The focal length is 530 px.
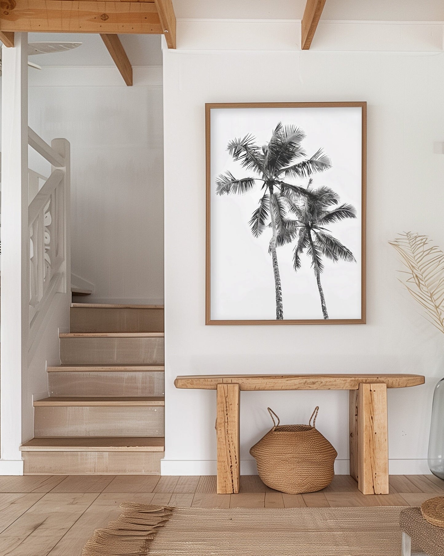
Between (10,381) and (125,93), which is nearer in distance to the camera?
(10,381)

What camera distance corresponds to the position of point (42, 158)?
4832mm

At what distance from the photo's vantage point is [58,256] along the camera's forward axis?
387 centimetres

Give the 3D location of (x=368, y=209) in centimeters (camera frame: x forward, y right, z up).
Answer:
(309, 86, 40)

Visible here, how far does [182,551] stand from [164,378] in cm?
140

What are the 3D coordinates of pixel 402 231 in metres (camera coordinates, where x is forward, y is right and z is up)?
(3.09, 1.06, 0.27)

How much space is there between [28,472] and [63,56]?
3.42 m

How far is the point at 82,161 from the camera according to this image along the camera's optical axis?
4867 mm

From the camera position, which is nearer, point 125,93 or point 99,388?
point 99,388

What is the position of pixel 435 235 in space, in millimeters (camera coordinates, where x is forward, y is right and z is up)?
(3090, 1250, 246)

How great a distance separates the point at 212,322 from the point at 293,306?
1.57 feet

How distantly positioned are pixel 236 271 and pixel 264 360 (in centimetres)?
54

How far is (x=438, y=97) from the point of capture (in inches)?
122

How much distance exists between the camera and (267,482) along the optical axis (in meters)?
2.73

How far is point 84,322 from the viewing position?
4.02 meters

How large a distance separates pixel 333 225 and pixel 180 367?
1208mm

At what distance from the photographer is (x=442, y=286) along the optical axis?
3.08m

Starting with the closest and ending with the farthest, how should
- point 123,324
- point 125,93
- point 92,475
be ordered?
point 92,475, point 123,324, point 125,93

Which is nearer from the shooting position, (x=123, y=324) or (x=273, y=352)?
(x=273, y=352)

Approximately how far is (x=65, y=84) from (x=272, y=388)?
3.56 metres

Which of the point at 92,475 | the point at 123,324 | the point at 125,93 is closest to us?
the point at 92,475

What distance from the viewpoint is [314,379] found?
2.73 m

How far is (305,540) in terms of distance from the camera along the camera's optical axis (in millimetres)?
2080
